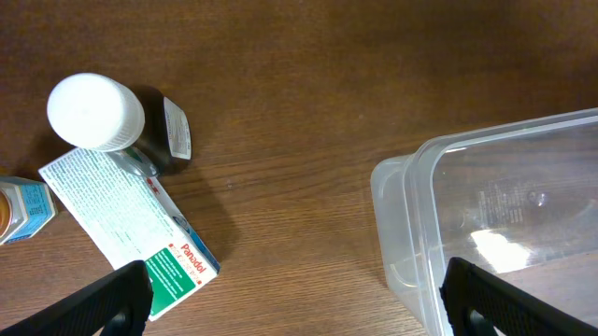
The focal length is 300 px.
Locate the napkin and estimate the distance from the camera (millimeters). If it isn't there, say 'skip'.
skip

Where in the image do you see a green-and-white cardboard medicine box, and how far from the camera (in millimeters)? If it isn't there, say 'skip'.
column 131, row 229, 192 millimetres

